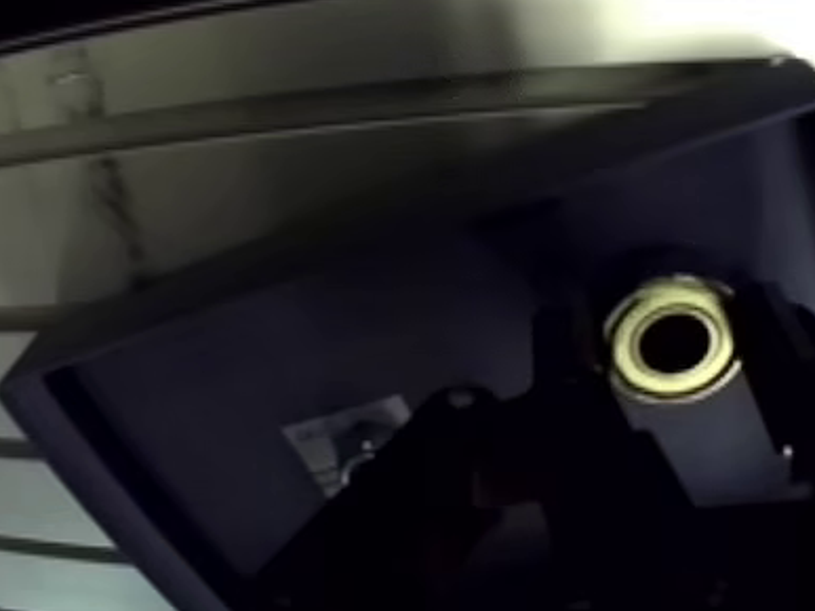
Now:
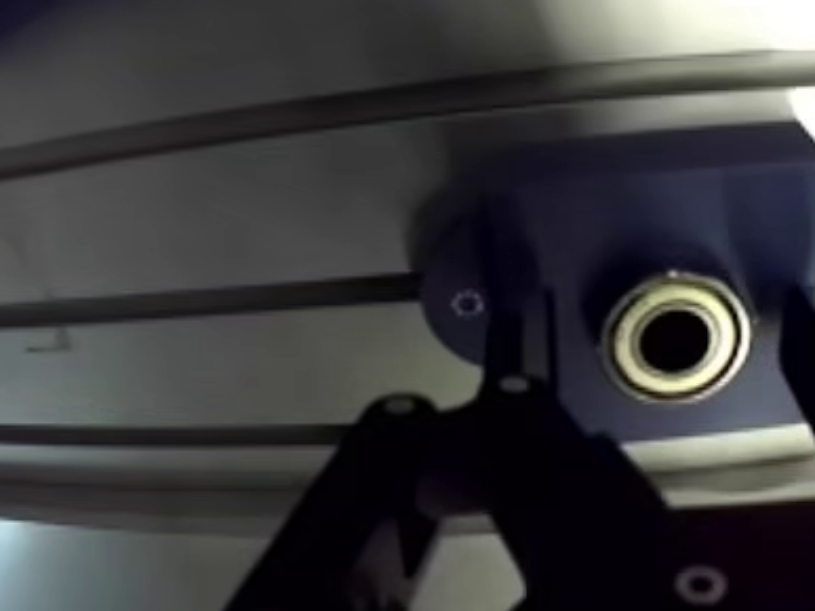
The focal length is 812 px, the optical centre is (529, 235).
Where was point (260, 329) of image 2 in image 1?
out of view
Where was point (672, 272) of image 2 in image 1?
moved
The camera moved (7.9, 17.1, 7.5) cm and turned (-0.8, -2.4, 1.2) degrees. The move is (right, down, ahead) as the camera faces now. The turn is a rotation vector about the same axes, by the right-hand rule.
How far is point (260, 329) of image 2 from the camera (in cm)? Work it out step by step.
In image 1: out of view, so can't triangulate
Depth by eye: about 21.7 cm
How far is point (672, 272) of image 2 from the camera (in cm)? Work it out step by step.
In image 1: it moved, so can't triangulate
Depth by eye: about 17.4 cm
